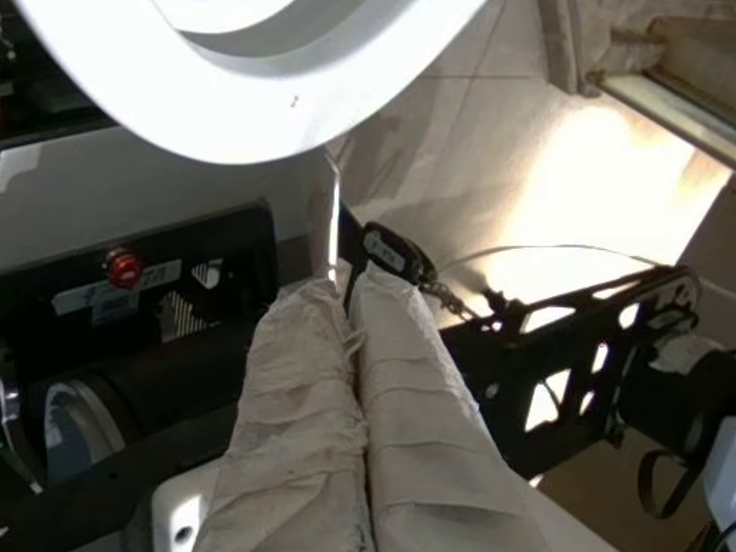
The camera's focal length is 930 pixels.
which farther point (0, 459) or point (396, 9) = point (0, 459)
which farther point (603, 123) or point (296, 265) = point (603, 123)
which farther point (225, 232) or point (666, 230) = point (666, 230)
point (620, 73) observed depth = 1434 mm
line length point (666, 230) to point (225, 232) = 975 mm
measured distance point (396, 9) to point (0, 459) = 533 mm
